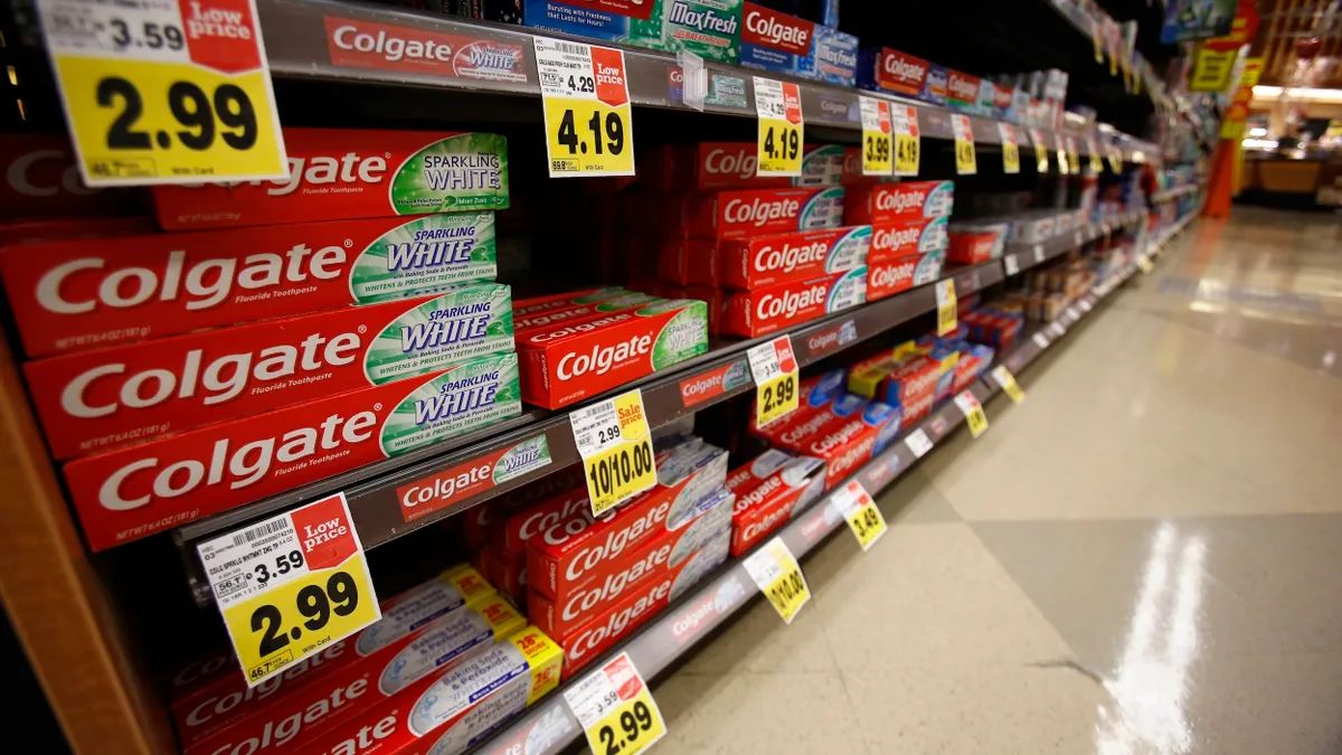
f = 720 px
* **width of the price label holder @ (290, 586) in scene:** 68 mm.
